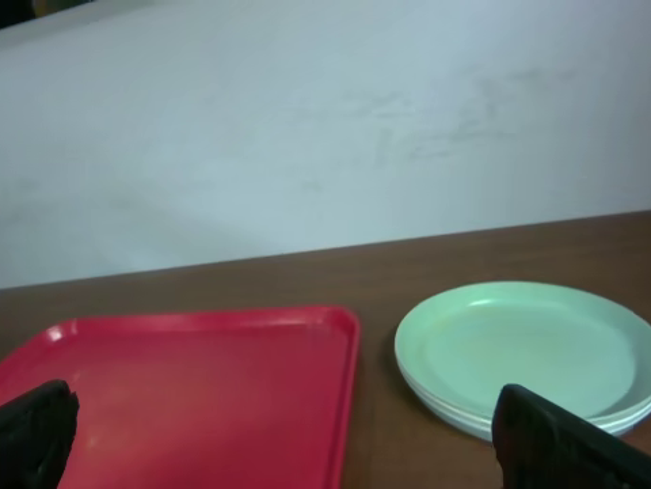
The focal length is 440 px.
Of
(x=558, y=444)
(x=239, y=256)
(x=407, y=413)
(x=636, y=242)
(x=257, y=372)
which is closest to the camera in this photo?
(x=558, y=444)

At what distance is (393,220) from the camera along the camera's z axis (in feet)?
2.072

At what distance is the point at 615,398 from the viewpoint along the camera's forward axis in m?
0.323

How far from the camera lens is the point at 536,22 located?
0.519 m

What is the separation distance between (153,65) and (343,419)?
498 millimetres

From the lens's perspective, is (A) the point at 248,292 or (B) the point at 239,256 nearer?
(A) the point at 248,292

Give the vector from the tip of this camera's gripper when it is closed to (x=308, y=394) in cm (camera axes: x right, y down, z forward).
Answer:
(-0.6, 9.5, 28.6)

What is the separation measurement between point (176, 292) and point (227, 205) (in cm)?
14.5

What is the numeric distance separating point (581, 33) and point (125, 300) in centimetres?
66.3

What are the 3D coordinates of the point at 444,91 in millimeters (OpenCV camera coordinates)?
(144, -188, 556)

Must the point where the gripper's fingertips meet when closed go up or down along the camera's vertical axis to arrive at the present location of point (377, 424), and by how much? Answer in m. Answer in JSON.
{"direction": "down", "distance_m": 0.104}

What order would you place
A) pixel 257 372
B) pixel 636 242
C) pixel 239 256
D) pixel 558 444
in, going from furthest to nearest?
pixel 239 256, pixel 636 242, pixel 257 372, pixel 558 444

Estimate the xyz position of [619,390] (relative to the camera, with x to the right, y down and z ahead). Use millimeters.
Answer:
(205, 102, 328)

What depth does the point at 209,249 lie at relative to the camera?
67.2cm

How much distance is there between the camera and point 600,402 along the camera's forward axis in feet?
1.057

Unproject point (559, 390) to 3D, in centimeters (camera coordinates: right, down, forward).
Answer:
(17.0, 10.7, 33.9)

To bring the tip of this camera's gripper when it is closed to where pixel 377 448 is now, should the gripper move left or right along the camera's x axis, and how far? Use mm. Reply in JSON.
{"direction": "right", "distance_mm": 47}

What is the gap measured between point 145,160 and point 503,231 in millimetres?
510

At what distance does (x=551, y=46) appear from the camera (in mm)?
529

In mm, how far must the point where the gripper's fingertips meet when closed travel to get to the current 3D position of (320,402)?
293

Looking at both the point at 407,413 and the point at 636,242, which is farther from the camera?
the point at 636,242

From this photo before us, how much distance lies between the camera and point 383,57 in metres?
0.544

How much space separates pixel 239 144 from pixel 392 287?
0.926ft

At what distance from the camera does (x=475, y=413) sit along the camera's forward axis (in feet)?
1.008

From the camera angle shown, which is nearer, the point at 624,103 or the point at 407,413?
the point at 407,413

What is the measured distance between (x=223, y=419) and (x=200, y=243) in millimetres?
354

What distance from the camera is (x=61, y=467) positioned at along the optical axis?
3.38 inches
